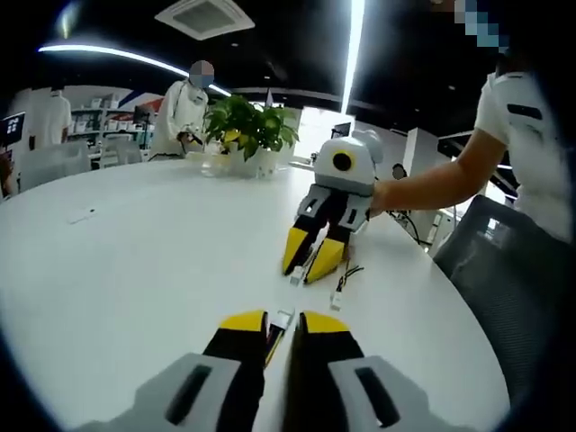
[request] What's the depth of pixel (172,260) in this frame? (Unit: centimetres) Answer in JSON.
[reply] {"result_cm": 15.9}
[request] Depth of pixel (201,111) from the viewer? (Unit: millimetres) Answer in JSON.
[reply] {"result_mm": 1179}
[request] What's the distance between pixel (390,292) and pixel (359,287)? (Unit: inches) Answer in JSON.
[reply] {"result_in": 1.6}
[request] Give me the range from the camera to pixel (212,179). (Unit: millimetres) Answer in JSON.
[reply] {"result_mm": 556}
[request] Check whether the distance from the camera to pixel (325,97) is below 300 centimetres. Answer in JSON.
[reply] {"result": false}
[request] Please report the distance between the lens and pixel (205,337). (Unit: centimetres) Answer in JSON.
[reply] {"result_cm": 9.7}
